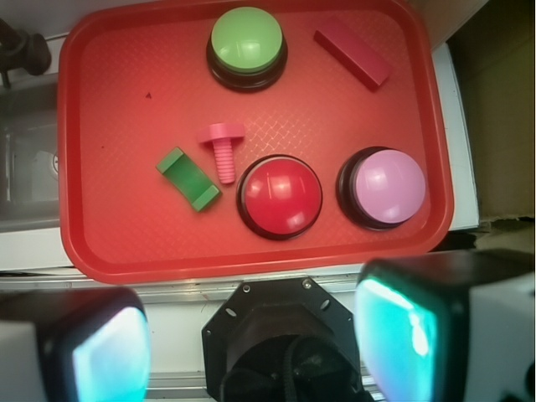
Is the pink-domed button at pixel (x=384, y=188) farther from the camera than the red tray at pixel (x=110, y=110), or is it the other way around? red tray
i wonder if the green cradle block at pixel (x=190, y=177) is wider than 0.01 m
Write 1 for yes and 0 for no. 1
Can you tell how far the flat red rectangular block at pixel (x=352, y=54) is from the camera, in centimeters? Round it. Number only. 30
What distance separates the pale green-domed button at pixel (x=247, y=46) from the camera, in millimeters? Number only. 272
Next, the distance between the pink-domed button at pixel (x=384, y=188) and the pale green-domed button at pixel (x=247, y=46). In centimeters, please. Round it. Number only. 19
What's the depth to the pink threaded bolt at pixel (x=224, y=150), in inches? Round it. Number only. 11
